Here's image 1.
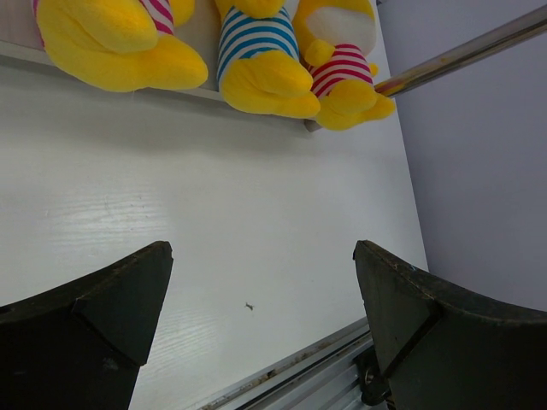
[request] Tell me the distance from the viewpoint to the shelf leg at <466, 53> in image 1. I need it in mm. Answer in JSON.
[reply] {"value_mm": 352}
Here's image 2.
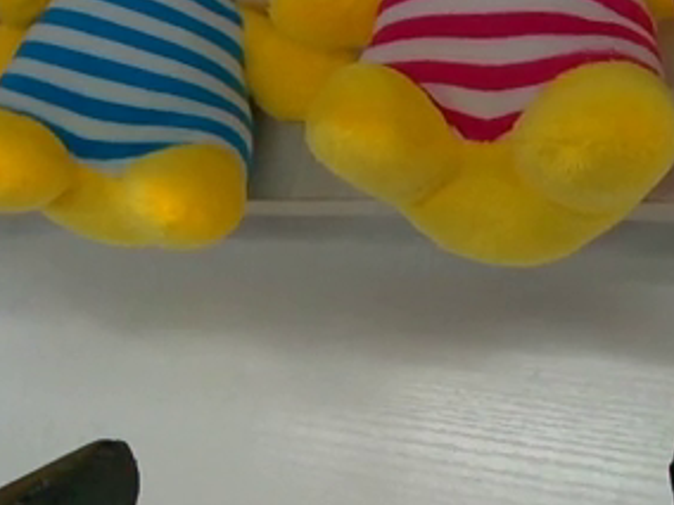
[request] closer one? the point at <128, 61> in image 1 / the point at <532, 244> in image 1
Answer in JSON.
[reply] {"value": "point at <128, 61> in image 1"}
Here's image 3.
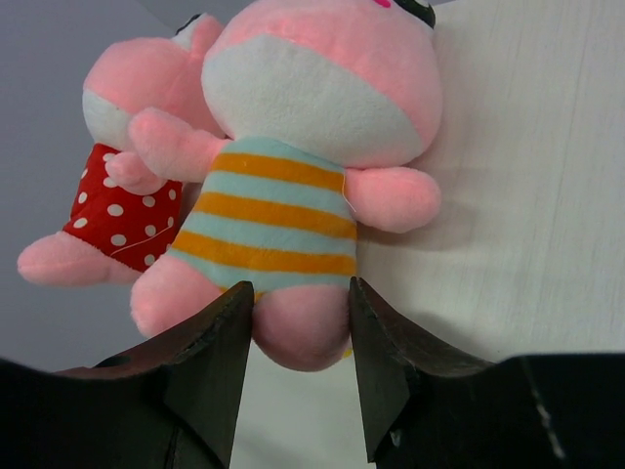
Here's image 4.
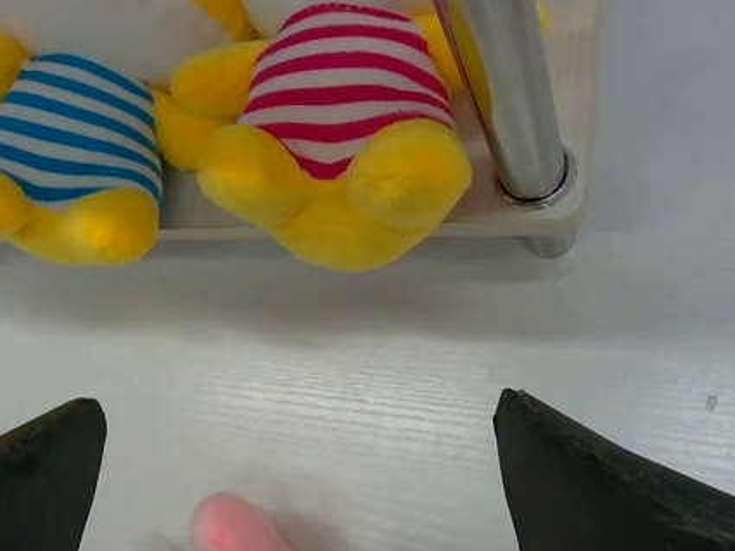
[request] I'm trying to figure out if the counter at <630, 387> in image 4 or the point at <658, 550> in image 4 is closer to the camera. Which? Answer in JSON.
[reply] {"value": "point at <658, 550> in image 4"}
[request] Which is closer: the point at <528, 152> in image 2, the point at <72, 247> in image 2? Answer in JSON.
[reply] {"value": "point at <528, 152> in image 2"}
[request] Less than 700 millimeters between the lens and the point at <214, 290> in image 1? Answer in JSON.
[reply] {"value": true}
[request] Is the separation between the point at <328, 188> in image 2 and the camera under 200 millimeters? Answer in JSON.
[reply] {"value": false}
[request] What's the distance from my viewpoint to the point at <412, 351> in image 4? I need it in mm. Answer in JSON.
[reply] {"value_mm": 339}
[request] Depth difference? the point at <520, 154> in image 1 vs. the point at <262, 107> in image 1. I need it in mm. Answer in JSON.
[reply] {"value_mm": 370}
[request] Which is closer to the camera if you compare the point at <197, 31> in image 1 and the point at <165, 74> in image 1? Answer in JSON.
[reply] {"value": "point at <165, 74> in image 1"}
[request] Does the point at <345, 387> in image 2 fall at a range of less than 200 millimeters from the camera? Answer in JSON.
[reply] {"value": false}
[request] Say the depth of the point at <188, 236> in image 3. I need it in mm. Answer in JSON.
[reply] {"value_mm": 154}
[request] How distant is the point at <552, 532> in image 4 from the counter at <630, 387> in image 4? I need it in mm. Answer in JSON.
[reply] {"value_mm": 203}
